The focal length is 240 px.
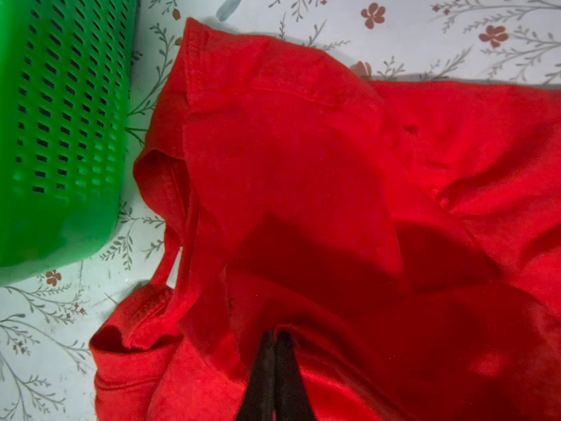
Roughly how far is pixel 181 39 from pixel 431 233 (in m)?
0.222

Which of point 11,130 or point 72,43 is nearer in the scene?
point 11,130

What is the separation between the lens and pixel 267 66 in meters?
0.149

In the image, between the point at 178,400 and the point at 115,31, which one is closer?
the point at 178,400

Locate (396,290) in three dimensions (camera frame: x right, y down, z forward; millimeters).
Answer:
(60, 39, 124)

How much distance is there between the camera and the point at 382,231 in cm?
12.8

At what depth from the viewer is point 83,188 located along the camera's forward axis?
0.139 m

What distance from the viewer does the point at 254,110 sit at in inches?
5.77

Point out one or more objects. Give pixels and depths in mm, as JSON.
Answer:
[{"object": "green lattice basket", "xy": [46, 128], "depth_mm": 115}]

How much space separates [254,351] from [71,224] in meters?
0.128

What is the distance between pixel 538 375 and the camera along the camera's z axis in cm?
10.2

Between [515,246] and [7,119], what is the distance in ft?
0.751

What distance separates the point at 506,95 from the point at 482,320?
11.5 cm

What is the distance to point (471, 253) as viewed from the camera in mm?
127

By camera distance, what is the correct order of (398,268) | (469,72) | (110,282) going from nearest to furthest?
(398,268) → (469,72) → (110,282)

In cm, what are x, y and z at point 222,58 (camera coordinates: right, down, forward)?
(-3.8, -9.1, 15.0)

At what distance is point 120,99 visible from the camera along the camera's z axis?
6.71 inches

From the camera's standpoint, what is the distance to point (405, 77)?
0.157 metres
